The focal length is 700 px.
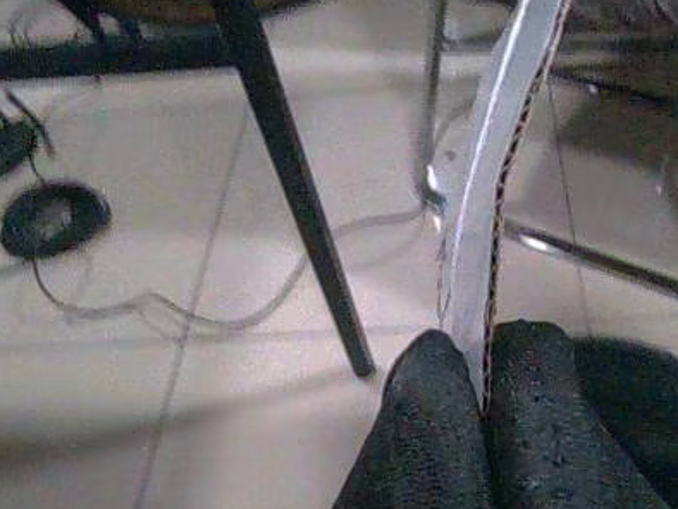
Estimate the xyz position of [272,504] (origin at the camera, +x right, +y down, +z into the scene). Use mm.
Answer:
(-75, 286, 793)

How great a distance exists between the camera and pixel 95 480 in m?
0.86

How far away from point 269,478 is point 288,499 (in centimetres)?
3.6

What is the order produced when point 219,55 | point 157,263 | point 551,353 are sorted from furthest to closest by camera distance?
1. point 157,263
2. point 219,55
3. point 551,353

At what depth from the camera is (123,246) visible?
109.6 cm

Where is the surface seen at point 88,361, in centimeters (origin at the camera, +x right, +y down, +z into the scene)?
(-33.3, 14.6, 97.1)

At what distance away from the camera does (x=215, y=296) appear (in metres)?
1.00

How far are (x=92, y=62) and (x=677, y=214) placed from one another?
0.76 meters

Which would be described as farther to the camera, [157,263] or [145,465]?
[157,263]

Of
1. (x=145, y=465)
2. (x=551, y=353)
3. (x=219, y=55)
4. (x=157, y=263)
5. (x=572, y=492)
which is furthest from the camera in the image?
(x=157, y=263)

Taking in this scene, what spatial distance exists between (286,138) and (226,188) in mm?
558

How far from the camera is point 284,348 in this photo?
92.4cm

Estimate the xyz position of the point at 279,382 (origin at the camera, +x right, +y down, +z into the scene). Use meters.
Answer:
(-0.074, 0.163, 0.892)

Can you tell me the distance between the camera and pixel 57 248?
1.11m

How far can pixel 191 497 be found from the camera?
81.8 cm

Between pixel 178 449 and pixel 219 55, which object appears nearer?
pixel 219 55

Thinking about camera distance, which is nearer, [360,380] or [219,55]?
[219,55]

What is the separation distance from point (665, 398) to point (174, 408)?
0.59 m

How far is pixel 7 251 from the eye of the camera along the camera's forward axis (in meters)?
1.13

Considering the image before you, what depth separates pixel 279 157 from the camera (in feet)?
2.00

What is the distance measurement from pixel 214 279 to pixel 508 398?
0.97 meters

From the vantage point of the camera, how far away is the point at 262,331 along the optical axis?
3.107 ft

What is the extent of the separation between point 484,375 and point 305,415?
2.620ft
